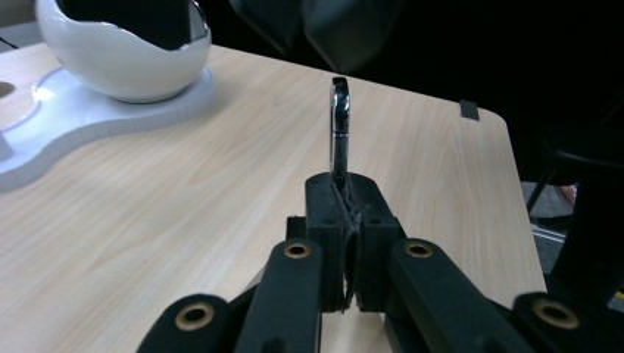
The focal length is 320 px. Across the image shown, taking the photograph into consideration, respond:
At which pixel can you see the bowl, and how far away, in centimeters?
(121, 49), 24.3 centimeters

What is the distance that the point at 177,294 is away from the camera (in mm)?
175

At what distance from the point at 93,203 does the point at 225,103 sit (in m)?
0.167

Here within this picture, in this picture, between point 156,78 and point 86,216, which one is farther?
point 156,78

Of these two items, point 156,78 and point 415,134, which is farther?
point 415,134

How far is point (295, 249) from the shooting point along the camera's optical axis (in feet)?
0.239

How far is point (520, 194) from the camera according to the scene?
272 millimetres

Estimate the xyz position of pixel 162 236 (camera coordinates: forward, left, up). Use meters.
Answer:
(0.204, 0.096, -0.038)

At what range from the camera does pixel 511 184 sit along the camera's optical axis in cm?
28.2

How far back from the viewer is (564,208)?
116.4 centimetres

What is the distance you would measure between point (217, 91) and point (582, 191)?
0.406m

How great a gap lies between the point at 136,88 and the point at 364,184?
0.253m

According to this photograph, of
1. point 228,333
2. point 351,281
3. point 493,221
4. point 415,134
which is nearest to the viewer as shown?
point 228,333

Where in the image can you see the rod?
(340,118)

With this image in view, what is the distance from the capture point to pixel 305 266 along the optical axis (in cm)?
6.6

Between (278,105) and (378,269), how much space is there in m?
0.291

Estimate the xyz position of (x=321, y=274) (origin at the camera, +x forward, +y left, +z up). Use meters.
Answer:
(0.065, -0.002, -0.020)

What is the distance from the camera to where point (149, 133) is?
28.8 centimetres

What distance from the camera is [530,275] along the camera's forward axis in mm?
208
